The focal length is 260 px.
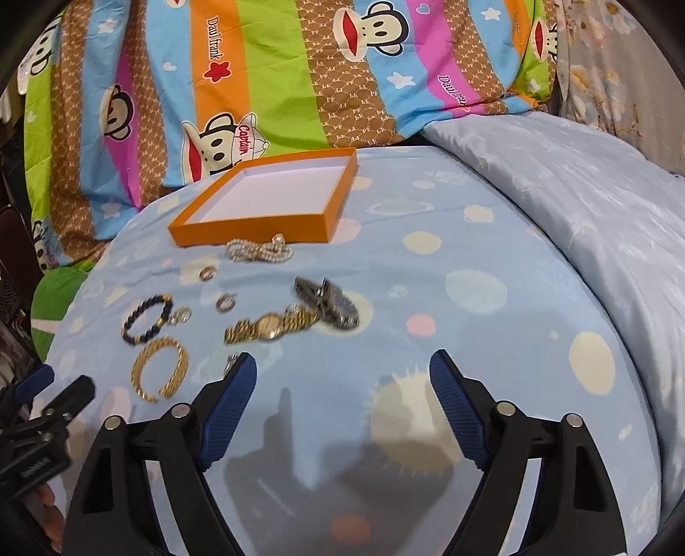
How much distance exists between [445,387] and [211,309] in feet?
0.63

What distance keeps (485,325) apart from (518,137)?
43.8cm

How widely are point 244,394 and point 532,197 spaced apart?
1.030ft

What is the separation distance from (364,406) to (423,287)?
99mm

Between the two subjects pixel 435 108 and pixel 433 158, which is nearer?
pixel 433 158

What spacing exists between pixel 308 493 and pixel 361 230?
0.22 metres

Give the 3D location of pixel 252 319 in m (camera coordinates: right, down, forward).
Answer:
(-0.070, 0.024, 0.194)

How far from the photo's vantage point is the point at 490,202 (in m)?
0.27

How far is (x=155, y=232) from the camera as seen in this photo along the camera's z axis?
13.36 inches

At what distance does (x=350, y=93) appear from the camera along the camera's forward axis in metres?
0.47

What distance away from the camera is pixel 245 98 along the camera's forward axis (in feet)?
1.49

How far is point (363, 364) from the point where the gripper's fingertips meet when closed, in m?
0.03

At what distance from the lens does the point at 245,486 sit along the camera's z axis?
0.11 metres

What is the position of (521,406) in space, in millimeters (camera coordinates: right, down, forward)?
(106, 70, 120)

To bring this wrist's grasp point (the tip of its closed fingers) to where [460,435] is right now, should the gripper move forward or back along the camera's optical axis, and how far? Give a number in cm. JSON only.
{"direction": "back", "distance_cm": 5.3}

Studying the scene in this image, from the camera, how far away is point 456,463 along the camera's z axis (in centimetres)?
10.8

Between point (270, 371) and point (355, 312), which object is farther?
point (355, 312)

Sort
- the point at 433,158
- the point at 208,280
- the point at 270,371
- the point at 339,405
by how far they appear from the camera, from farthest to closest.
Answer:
the point at 433,158 > the point at 208,280 > the point at 270,371 > the point at 339,405

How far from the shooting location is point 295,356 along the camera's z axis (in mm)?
167

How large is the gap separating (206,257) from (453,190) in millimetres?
302

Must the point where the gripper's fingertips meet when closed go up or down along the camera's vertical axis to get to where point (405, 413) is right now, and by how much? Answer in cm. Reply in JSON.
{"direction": "down", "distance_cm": 3.3}

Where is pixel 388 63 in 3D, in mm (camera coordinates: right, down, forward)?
(108, -538, 462)

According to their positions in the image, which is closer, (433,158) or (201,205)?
(201,205)

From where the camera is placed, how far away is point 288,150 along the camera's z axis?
0.50 m

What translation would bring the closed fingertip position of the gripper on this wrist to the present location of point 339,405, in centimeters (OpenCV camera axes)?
(-0.4, 3.1, 1.2)

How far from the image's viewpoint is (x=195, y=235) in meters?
0.27

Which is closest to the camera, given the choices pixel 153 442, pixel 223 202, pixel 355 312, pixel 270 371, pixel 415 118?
pixel 153 442
